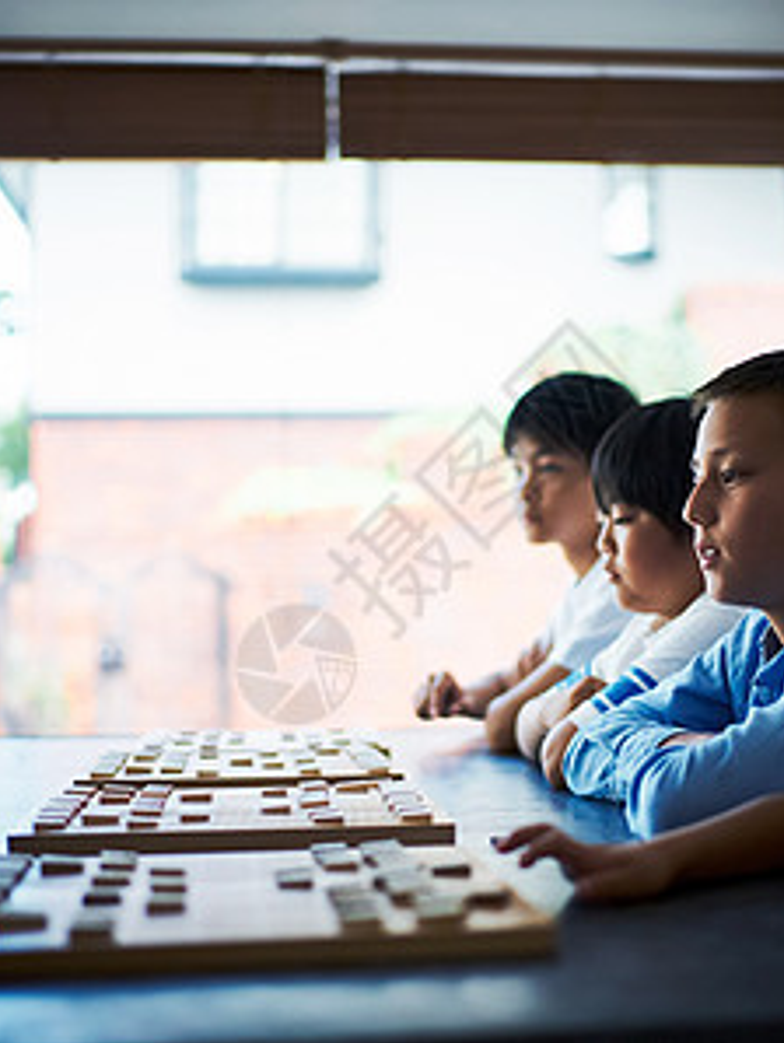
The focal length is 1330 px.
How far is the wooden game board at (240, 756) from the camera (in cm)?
144.5
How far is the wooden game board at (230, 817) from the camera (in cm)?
107.1
